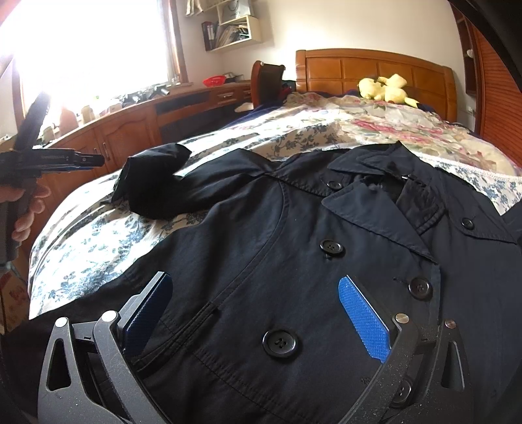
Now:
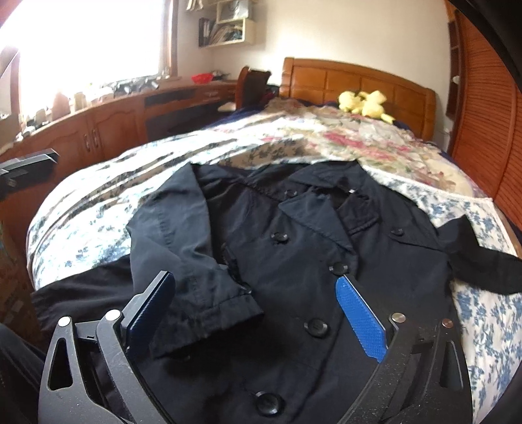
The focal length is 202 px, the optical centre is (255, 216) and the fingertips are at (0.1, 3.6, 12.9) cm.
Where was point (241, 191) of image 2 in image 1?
[269, 186]
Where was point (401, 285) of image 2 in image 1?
[490, 297]
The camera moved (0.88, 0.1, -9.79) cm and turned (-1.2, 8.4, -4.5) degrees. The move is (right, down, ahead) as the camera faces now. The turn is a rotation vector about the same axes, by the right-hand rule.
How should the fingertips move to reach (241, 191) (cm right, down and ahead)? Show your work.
Match in image 1: (269, 186)
Lens distortion: small
Without the rotation = (269, 186) rotated by (1.2, -8.4, 4.5) degrees = (242, 182)
Disparity in y = 182 - 191 = -9 px, too small to triangulate
Estimated depth ≈ 37.2 cm
Right of the camera = (x - centre x) * depth / focal length = (241 - 255) * 37.2 / 202 = -2.6 cm
Down from the camera = (y - centre y) * depth / focal length = (191 - 216) * 37.2 / 202 = -4.6 cm
Offset = (right, down, depth) - fingertips = (-2.6, -4.6, 37.2) - (0.1, 3.6, 12.9) = (-2.7, -8.2, 24.3) cm
Between the fingers? no
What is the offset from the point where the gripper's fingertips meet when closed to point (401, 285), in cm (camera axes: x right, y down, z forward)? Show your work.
Match in image 1: (490, 297)
Lens distortion: too large to triangulate
Estimated depth ≈ 20.3 cm
Right of the camera ≈ 19.2 cm
Down from the camera ≈ 9.2 cm
Offset = (right, down, depth) - fingertips = (19.2, 9.2, 20.3) - (0.1, 3.6, 12.9) = (19.1, 5.6, 7.4) cm
Between the fingers? no
